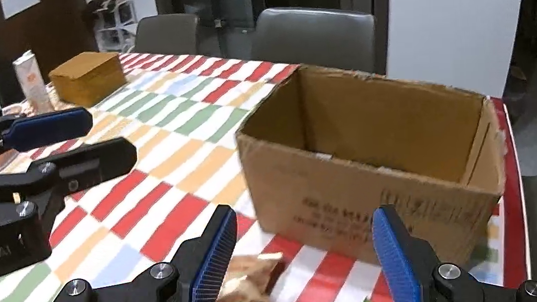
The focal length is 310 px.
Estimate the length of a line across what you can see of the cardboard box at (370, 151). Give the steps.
Actual span ≈ 19.7 cm
Edge pixels: (354, 256), (383, 77)
Span in pixels = √((383 − 354)² + (256 − 77)²) = 181 px
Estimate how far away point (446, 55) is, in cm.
128.5
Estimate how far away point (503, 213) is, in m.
0.335
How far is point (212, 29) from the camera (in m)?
1.940
